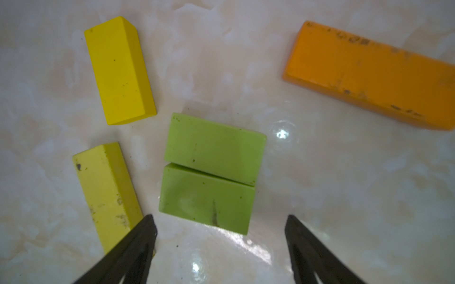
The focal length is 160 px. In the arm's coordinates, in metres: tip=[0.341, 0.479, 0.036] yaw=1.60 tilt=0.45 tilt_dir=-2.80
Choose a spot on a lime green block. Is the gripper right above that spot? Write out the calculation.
Lime green block: at (207, 199)
Spot straight below the gripper: (225, 222)
Error right in the picture ≈ -0.012 m
Error up in the picture ≈ 0.012 m
Picture right, in the arm's axes = (cos(yaw), sin(yaw)) = (cos(1.60), sin(1.60)) = (-0.029, 1.000)
Picture up, in the arm's axes = (-sin(yaw), cos(yaw)) = (-1.000, -0.029)
Move = error right * picture right + error up * picture up = -0.012 * (-0.029, 1.000) + 0.012 * (-1.000, -0.029) = (-0.012, -0.012) m
Goal = tip + move = (0.341, 0.479) + (-0.012, -0.012) = (0.329, 0.467) m
Distance to move = sqrt((-0.012)^2 + (-0.012)^2) = 0.017 m
Lined up (within 0.02 m)? 0.017 < 0.02, so yes
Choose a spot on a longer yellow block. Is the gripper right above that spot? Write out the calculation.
Longer yellow block: at (100, 166)
Spot straight below the gripper: (225, 222)
Error right in the picture ≈ -0.088 m
Error up in the picture ≈ 0.031 m
Picture right, in the arm's axes = (cos(yaw), sin(yaw)) = (cos(1.60), sin(1.60)) = (-0.029, 1.000)
Picture up, in the arm's axes = (-sin(yaw), cos(yaw)) = (-1.000, -0.029)
Move = error right * picture right + error up * picture up = -0.088 * (-0.029, 1.000) + 0.031 * (-1.000, -0.029) = (-0.028, -0.089) m
Goal = tip + move = (0.341, 0.479) + (-0.028, -0.089) = (0.313, 0.390) m
Distance to move = sqrt((-0.028)^2 + (-0.089)^2) = 0.093 m
Lined up (within 0.02 m)? 0.093 >= 0.02, so no
